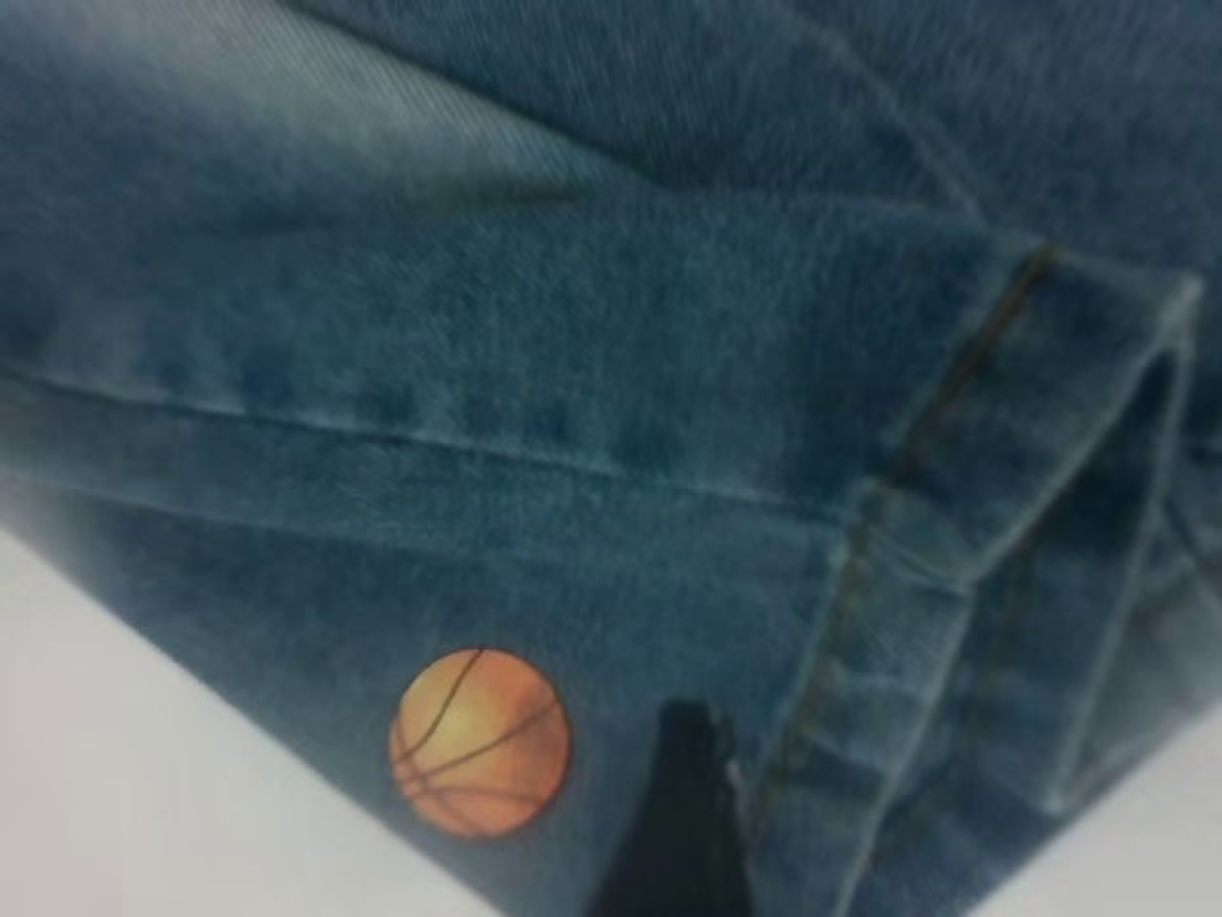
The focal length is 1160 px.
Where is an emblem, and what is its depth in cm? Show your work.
Position in the image: (480, 740)
Edge pixels: (414, 807), (545, 676)
Apparent size = √((545 - 414)² + (807 - 676)²) = 185 px
Real size ≈ 3.6 cm
Depth = focal length · real size / apparent size = 1160 · 3.6 / 185 = 22.6 cm
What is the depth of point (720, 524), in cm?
20.3
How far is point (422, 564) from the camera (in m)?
0.214
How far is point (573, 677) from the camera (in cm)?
21.2
